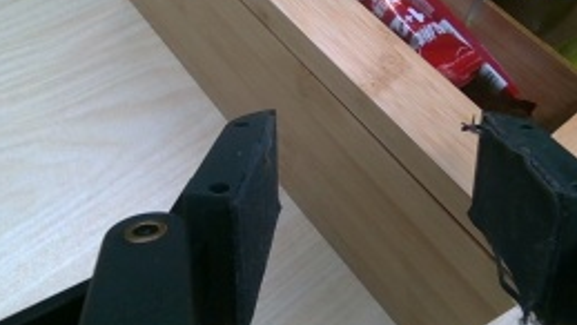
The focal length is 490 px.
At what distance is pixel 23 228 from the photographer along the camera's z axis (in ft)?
0.628

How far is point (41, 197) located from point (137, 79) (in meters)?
0.068

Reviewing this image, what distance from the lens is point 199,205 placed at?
7.7 cm

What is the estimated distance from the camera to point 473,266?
12.4 centimetres

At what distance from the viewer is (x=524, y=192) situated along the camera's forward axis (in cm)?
7.6

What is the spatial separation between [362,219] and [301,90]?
4.8cm

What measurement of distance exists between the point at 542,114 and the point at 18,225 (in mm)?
197

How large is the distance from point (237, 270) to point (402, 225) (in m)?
0.077

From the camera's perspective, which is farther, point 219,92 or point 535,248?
point 219,92

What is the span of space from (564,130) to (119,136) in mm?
173

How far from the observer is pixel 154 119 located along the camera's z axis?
0.222 m

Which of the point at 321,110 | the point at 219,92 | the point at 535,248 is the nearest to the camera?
the point at 535,248

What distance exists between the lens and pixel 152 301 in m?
0.060

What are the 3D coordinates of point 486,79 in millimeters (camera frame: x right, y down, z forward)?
(70, -29, 163)

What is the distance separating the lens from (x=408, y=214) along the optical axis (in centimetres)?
13.7

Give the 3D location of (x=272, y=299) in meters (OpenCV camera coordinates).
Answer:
(-0.005, 0.050, 0.184)

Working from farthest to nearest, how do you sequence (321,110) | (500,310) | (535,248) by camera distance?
(321,110) → (500,310) → (535,248)

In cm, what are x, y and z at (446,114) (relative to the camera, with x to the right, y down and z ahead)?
(4.2, -1.3, 12.4)

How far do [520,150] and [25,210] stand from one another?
7.16 inches

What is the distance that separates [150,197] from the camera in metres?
0.202

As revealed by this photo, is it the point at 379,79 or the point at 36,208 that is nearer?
the point at 379,79

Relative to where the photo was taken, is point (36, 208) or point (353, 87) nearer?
point (353, 87)

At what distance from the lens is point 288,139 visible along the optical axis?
0.594 feet
